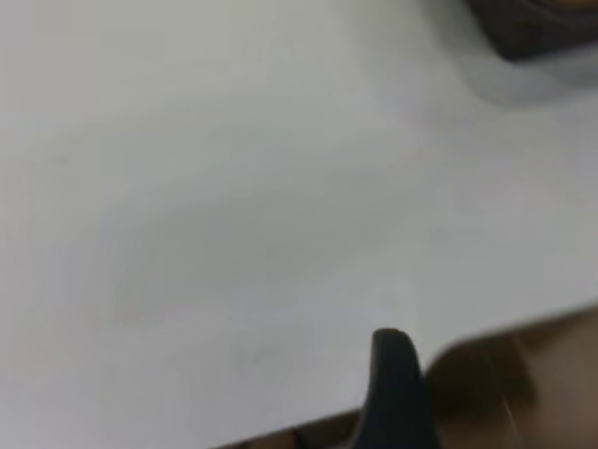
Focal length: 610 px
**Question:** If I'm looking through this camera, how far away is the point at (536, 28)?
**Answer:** 17.9 in

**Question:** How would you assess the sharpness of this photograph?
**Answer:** The photograph is noticeably blurry, with soft edges and little fine detail.

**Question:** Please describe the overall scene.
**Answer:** A pale, mostly empty surface fills the majority of the view. A dark object, only partly visible, sits in the upper right corner, with something orange-toned at its top edge. A dark, rounded finger-like shape rises from the bottom edge, and a brown area lies beyond the surface at the lower right.

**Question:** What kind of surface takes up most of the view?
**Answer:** A plain, pale whitish-grey surface.

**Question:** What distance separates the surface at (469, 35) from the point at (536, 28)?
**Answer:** 2.8 in

